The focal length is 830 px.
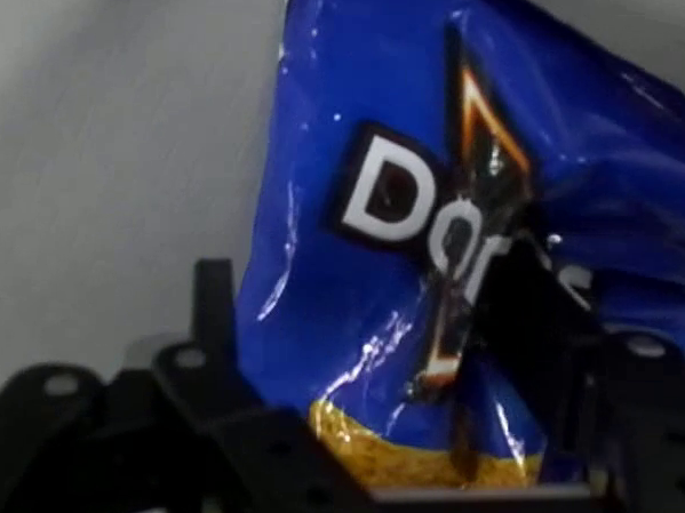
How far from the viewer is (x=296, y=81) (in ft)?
0.517

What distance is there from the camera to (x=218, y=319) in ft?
0.439

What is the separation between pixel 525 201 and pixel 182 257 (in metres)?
0.117

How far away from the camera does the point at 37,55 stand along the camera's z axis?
0.210 meters

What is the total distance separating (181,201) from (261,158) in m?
0.028

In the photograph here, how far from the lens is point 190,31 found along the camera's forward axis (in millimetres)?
201

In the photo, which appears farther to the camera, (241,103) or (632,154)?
(241,103)

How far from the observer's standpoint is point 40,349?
269 millimetres

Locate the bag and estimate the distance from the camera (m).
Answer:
(379,42), 0.152 m

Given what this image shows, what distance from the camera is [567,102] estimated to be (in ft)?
0.477

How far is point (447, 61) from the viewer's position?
149 millimetres

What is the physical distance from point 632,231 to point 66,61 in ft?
0.464

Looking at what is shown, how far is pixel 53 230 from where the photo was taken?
0.790 ft

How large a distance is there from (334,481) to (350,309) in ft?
0.264

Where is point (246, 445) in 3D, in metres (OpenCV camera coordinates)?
(-0.011, 0.021, 0.096)

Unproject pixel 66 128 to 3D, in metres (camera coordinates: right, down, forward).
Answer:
(-0.076, -0.035, 0.221)

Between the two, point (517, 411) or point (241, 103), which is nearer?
point (517, 411)

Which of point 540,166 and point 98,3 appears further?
point 98,3
